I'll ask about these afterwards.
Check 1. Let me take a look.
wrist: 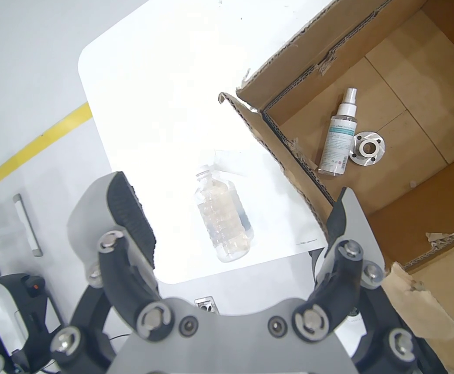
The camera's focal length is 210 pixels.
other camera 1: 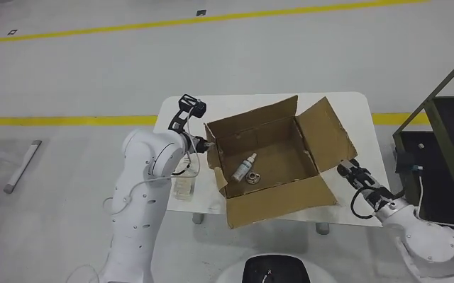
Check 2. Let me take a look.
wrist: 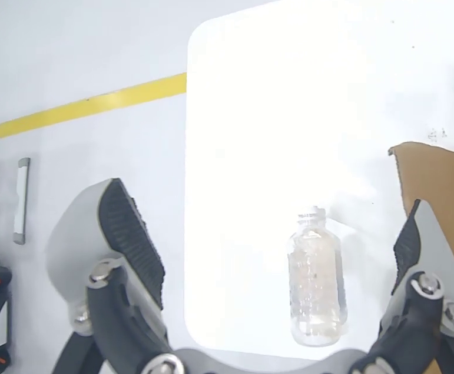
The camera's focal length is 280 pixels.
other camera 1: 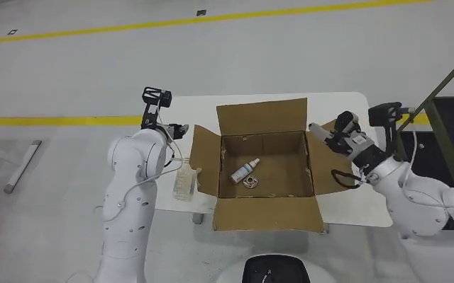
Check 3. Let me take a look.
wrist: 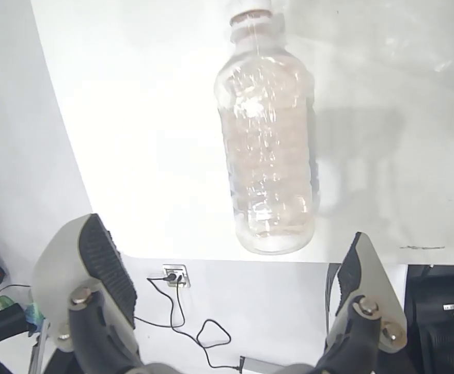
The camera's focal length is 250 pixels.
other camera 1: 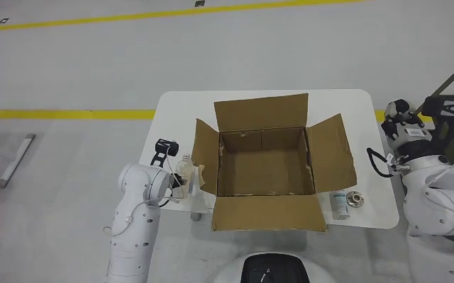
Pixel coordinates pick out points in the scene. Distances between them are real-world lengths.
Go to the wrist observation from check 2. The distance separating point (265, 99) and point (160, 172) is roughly 88.1 cm.
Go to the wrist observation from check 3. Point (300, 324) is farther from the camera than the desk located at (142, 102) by 69.1 cm.
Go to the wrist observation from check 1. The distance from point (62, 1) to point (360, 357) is 195.8 cm.
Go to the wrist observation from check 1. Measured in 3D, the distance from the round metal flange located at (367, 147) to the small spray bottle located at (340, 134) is 6.0 cm.
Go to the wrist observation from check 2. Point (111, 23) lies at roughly 155.2 cm from the camera.
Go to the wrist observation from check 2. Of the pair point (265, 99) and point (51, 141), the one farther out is point (51, 141).
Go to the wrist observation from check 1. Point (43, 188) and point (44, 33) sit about 99.1 cm from each other.
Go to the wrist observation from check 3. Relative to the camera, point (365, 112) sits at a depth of 20.4 cm.
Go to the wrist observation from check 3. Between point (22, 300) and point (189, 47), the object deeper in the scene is point (22, 300).
